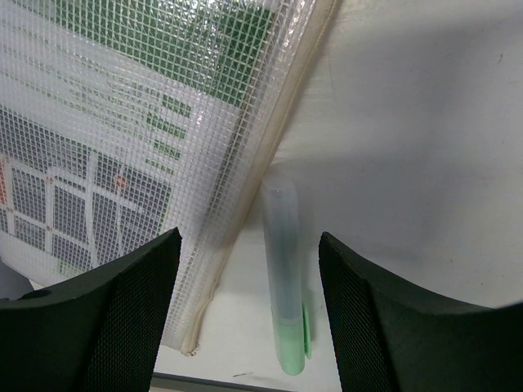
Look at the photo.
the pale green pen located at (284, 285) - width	0.017 metres.
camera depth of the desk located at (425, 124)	0.127 metres.
